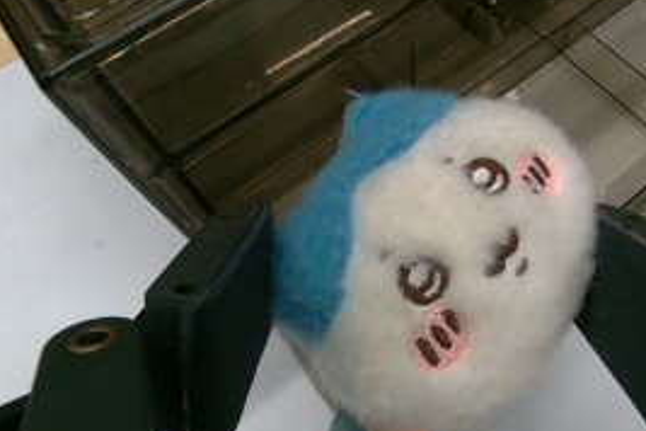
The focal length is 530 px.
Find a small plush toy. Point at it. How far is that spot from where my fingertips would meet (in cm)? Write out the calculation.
Where the fingertips would meet: at (434, 270), depth ≈ 11.4 cm
Small plush toy: at (436, 233), depth ≈ 7.4 cm
Ahead = object depth - fingertip depth = 7.4 - 11.4 = -4.0 cm
Right of the fingertips ≈ -0.3 cm
Down from the fingertips ≈ -0.8 cm
Straight-line distance = √(ahead² + right² + down²) = √((-4.0)² + (-0.3)² + (-0.8)²) = 4.1 cm
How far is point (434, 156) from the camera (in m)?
0.079
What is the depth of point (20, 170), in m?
0.208
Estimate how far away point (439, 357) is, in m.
0.074
